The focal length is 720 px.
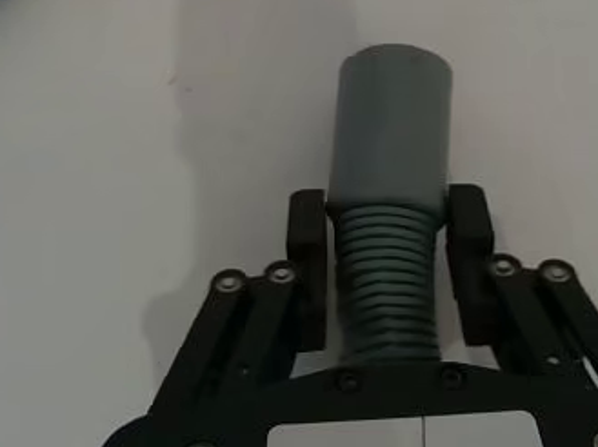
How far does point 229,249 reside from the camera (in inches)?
6.55

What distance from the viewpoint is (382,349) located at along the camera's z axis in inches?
5.85

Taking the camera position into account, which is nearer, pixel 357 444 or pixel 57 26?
pixel 357 444

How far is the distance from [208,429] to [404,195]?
68 millimetres

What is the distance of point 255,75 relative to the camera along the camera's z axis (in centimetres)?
17.6

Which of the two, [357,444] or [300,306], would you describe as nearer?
[357,444]

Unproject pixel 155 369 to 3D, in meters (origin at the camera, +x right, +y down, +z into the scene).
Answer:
(-0.030, 0.031, 0.161)

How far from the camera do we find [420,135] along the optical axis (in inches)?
6.27

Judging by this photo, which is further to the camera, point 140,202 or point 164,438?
point 140,202

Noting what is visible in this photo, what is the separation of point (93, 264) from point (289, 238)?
1.80 inches

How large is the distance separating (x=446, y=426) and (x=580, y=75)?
107mm

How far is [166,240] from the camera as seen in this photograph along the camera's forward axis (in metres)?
0.167

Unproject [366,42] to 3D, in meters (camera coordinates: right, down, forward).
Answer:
(0.017, -0.046, 0.178)

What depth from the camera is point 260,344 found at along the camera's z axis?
138 millimetres

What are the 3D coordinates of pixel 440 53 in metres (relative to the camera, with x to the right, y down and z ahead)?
(0.036, -0.043, 0.177)

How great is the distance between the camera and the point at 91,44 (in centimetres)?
17.9

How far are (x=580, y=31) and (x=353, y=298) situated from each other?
0.094 meters

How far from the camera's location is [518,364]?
141 millimetres

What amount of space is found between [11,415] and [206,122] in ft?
0.248

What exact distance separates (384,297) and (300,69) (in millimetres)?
62

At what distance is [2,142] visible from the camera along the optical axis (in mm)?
174
